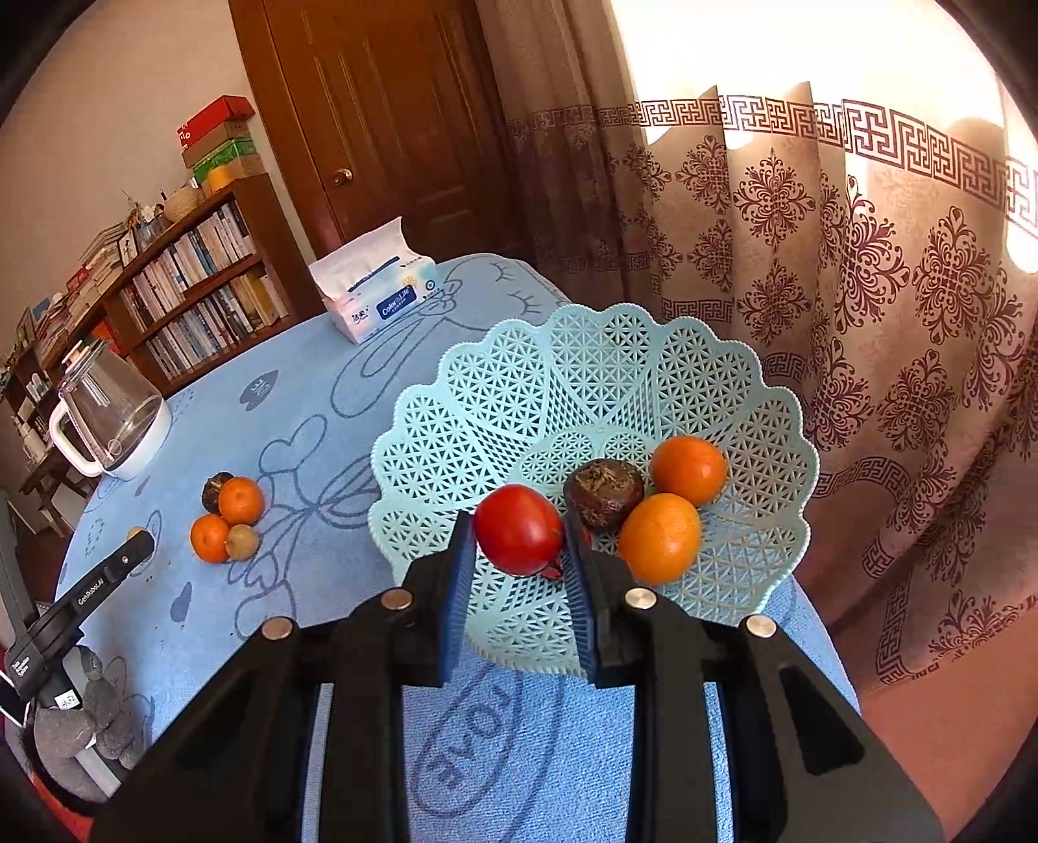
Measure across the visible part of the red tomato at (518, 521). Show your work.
Real span ≈ 2.7 cm
Endpoints: (515, 576), (521, 485)
Span in the image = sqrt((521 - 515)^2 + (576 - 485)^2) = 91 px
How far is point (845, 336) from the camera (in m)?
0.269
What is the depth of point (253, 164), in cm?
90.4
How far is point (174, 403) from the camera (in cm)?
47.5
